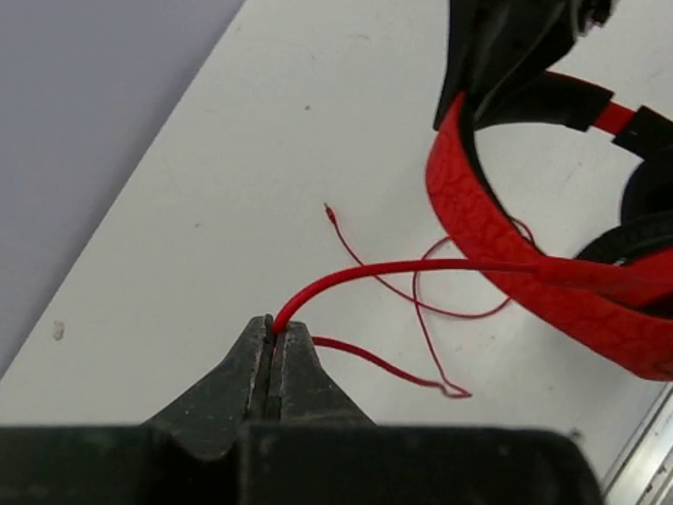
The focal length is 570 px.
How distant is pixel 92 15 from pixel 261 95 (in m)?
0.23

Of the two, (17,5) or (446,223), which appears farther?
(17,5)

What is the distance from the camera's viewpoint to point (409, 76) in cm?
66.7

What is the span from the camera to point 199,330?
2.228ft

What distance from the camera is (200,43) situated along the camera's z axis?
2.700 feet

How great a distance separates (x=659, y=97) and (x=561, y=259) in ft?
1.26

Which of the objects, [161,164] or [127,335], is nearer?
[127,335]

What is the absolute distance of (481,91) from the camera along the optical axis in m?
0.30

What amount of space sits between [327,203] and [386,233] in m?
0.09

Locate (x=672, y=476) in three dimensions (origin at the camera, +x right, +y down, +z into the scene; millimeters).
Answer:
(259, 173, 443)

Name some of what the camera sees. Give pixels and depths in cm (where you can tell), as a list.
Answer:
- thin red cable [387,268]
- headphones [570,297]: 25.2 cm

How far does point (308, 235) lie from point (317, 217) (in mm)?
22

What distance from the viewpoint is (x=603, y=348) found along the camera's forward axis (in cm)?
26.5

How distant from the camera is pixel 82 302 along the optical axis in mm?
783

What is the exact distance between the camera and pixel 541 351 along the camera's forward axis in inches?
20.08

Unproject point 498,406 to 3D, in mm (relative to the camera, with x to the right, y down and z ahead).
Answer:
(144, 138, 510)

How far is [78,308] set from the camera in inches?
30.87
